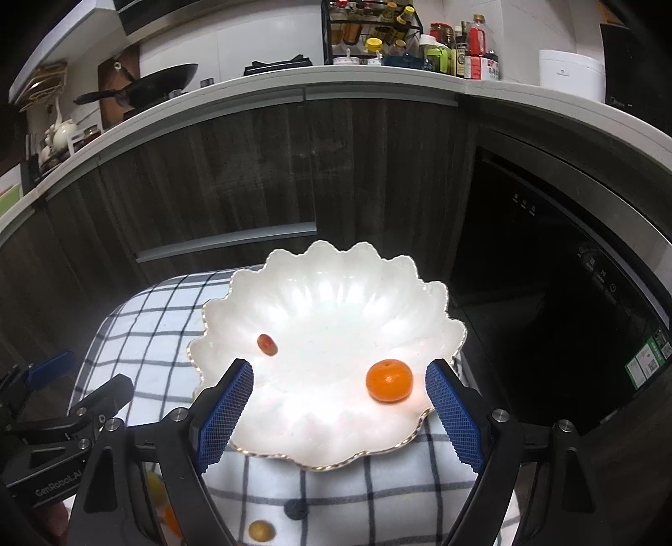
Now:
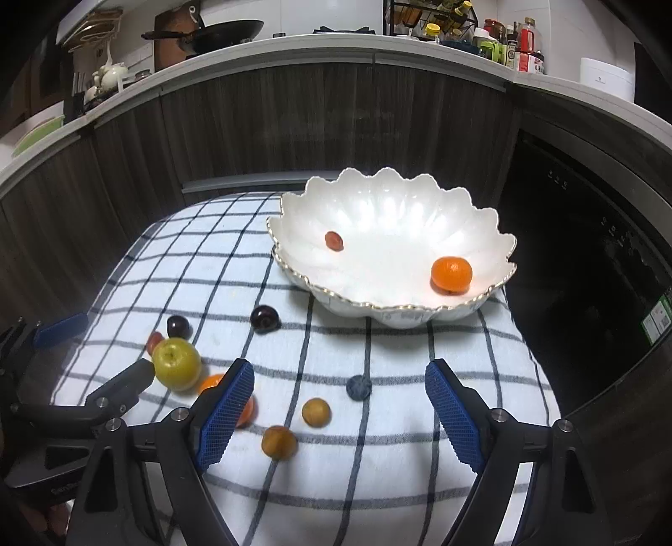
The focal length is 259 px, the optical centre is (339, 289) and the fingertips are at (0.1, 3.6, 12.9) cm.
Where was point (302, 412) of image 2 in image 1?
[249, 532]
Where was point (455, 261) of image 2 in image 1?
[390, 372]
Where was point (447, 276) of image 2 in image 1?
[383, 389]
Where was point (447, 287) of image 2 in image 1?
[384, 398]
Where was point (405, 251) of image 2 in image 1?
[342, 346]
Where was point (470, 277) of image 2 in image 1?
[410, 381]
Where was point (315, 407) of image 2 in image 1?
[257, 531]
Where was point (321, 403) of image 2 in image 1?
[263, 525]
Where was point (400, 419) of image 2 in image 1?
[337, 533]
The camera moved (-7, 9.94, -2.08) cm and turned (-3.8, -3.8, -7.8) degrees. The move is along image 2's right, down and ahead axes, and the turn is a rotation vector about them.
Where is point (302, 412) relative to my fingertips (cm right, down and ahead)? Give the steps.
In image 1: (249, 532)
Lens distortion: too large to triangulate
Depth: about 18.2 cm
Right of the camera: about -2.8 cm
Down from the camera: about 9.5 cm
From the fingertips = (right, down, depth) - fingertips = (-2.8, 9.5, 18.2) - (0.1, 3.6, 12.9) = (-2.9, 5.9, 5.3) cm
If I closed now, would that point be between the fingertips? no
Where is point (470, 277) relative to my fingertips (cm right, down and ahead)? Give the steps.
In image 1: (410, 381)
Lens distortion: too large to triangulate
Depth: about 24.9 cm
Right of the camera: about 13.8 cm
Down from the camera: about -1.3 cm
From the fingertips = (right, down, depth) - fingertips = (13.8, -1.3, 24.9) - (0.1, 3.6, 12.9) = (13.7, -4.9, 12.0) cm
If I closed now, would that point be between the fingertips? no
